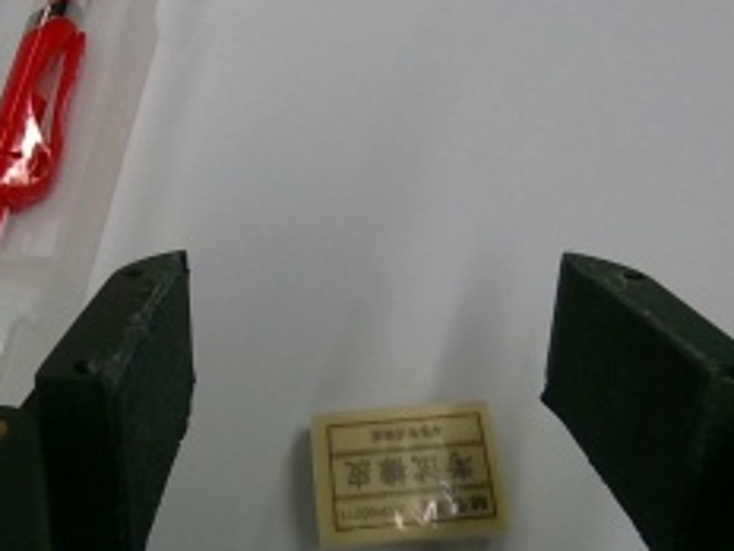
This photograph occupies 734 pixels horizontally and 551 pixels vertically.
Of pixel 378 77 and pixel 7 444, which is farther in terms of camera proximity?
pixel 378 77

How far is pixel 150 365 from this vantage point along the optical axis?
77 mm

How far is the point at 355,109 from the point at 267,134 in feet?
0.074

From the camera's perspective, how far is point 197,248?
15.0 cm

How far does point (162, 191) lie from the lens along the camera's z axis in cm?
15.5

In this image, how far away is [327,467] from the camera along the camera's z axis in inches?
4.81

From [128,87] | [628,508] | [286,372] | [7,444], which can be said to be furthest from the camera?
[128,87]

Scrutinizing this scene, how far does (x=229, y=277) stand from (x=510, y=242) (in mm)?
62

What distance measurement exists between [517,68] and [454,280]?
6.0cm

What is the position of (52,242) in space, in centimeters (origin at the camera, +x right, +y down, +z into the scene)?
(-7.1, -0.7, 14.9)

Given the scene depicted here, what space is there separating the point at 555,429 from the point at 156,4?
143 millimetres

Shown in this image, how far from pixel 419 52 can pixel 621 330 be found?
109mm

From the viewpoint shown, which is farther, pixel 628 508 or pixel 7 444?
pixel 628 508

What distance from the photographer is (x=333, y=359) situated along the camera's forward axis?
14.2 cm

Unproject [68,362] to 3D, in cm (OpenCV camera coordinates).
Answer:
(-3.0, 0.9, 6.7)

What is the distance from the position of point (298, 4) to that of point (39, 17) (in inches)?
2.56

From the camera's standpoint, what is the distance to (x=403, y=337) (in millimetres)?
144

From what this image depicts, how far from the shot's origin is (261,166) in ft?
0.520

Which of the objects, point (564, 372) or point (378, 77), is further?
point (378, 77)

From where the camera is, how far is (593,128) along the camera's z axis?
6.56 inches

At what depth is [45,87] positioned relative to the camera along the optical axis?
0.153m

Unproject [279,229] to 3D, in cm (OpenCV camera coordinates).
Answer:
(-2.0, -1.0, 15.3)

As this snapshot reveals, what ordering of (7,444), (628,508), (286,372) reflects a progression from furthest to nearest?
(286,372) → (628,508) → (7,444)
